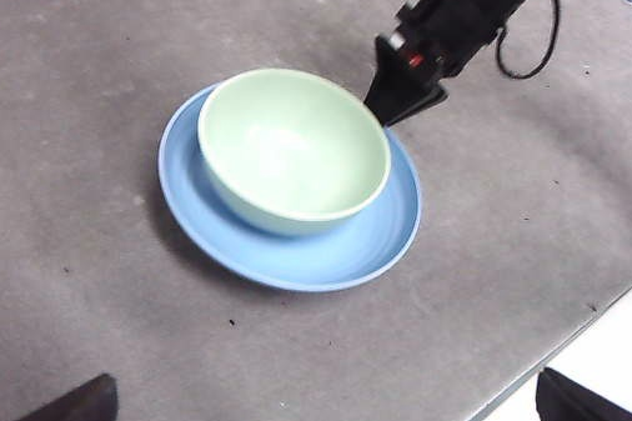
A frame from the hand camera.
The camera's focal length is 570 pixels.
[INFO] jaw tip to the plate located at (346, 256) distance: 334 mm
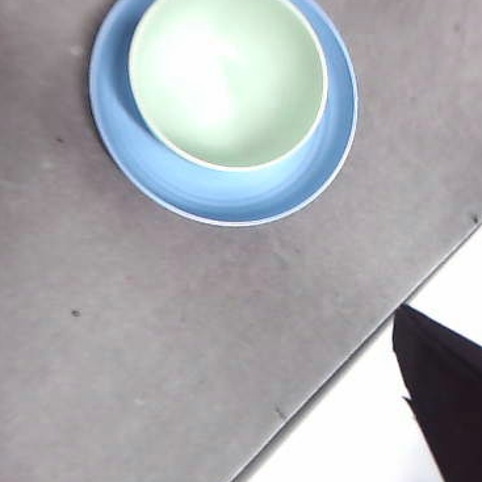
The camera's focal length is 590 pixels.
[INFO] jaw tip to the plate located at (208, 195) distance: 310 mm
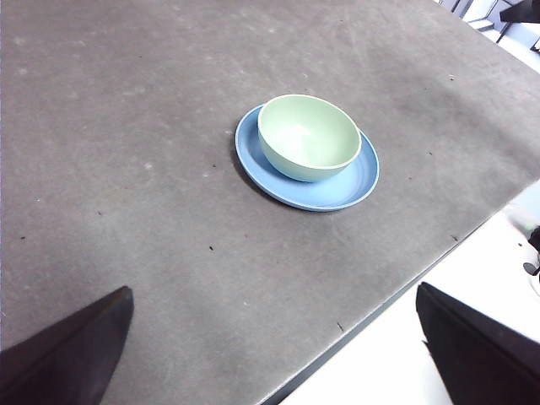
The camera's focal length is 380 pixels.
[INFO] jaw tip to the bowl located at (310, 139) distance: 442 mm
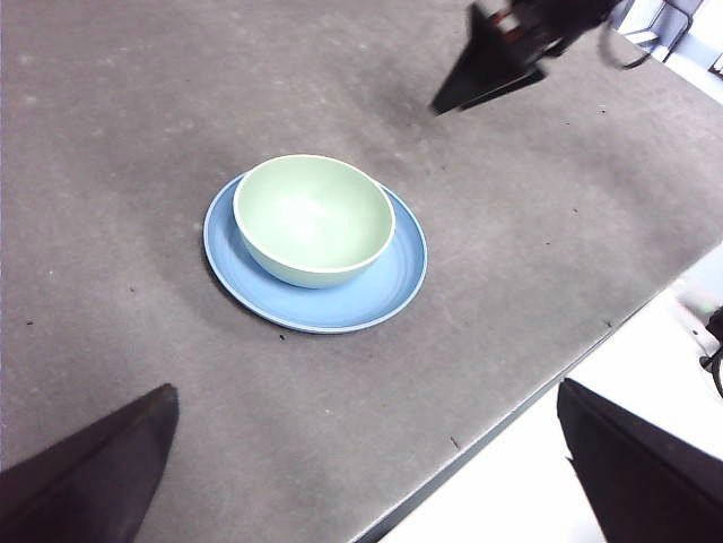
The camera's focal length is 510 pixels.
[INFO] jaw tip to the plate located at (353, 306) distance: 324 mm
